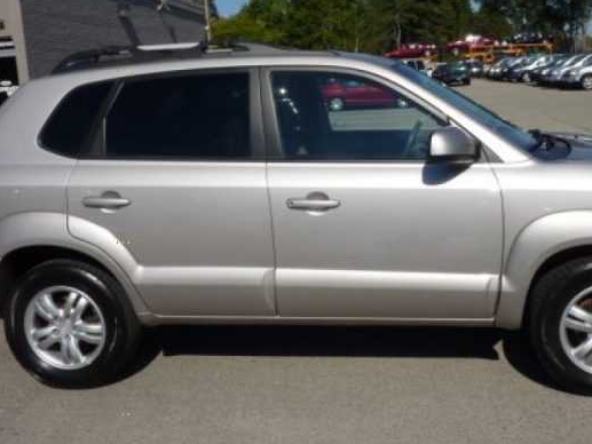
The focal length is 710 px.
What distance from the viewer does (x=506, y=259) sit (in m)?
3.59

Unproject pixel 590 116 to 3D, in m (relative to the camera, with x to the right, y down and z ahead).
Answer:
(8.14, -2.92, 18.90)

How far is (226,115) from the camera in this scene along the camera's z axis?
3943 mm

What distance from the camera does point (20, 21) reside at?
15.4 m

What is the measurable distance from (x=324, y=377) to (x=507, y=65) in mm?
47310

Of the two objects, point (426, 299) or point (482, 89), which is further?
point (482, 89)

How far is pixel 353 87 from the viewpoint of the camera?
154 inches

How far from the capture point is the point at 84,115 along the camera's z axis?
408 cm

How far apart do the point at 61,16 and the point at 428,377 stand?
15713 millimetres

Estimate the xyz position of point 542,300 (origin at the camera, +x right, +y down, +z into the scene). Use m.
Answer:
(1.28, 0.41, 3.60)

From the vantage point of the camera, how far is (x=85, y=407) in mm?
3997

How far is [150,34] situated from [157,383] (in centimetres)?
2065

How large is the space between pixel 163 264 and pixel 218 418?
87 cm

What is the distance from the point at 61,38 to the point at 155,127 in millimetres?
14584

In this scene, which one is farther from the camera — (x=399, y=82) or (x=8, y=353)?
(x=8, y=353)

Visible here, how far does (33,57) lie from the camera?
52.3ft

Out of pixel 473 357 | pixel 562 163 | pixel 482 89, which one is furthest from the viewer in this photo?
pixel 482 89

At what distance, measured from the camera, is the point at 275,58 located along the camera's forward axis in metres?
3.96

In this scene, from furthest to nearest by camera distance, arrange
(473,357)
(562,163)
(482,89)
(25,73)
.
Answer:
1. (482,89)
2. (25,73)
3. (473,357)
4. (562,163)

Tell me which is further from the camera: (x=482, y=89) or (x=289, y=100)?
(x=482, y=89)

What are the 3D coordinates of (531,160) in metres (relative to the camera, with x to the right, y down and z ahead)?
(1.23, -0.32, 3.59)

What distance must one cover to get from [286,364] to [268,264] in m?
0.83

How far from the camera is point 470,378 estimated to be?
3989mm
